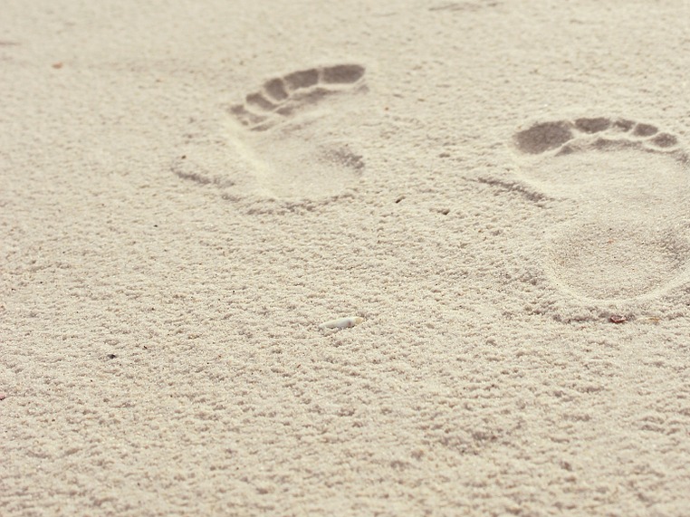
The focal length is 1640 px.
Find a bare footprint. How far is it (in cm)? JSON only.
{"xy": [610, 204], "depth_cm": 94.6}
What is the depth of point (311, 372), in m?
0.875
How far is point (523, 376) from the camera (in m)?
0.858
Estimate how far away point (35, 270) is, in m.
0.957
